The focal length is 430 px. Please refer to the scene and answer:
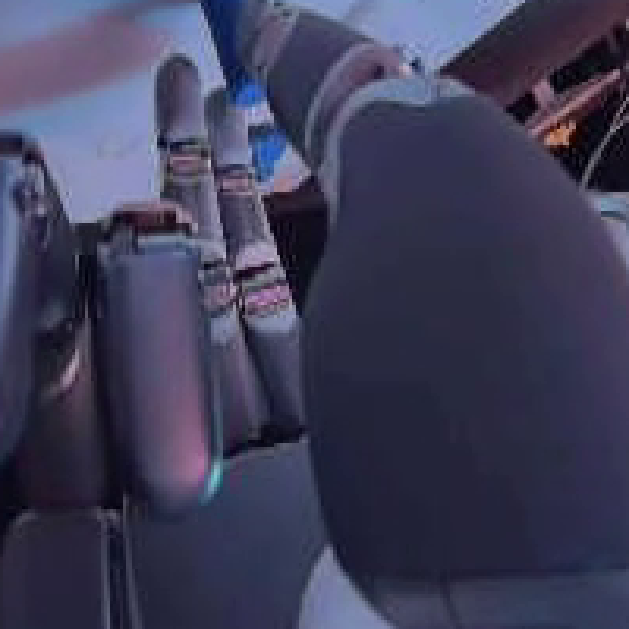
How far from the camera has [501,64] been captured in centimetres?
39.9

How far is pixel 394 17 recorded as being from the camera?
20.4 cm

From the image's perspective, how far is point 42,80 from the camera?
129 millimetres

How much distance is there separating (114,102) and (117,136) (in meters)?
0.029

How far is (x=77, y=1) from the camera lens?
107mm

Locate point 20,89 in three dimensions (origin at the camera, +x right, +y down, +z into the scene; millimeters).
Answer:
(-113, -61, 127)

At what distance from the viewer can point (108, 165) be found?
0.698 feet

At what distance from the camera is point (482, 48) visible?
1.058 ft

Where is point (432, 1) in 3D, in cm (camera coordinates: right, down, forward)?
(6.7, -13.9, 20.2)

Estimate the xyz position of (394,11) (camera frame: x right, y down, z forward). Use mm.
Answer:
(43, -130, 198)

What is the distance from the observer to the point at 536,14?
11.91 inches

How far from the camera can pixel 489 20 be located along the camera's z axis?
10.52 inches

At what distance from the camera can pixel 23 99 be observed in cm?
13.2
